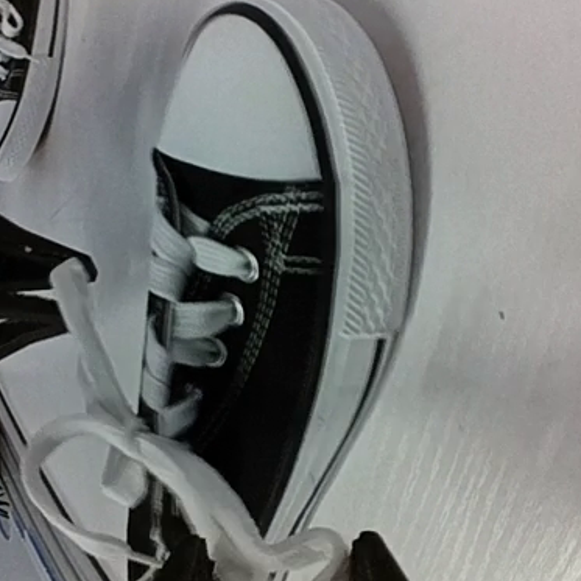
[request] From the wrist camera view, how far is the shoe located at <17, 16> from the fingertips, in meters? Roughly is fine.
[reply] 0.40 meters
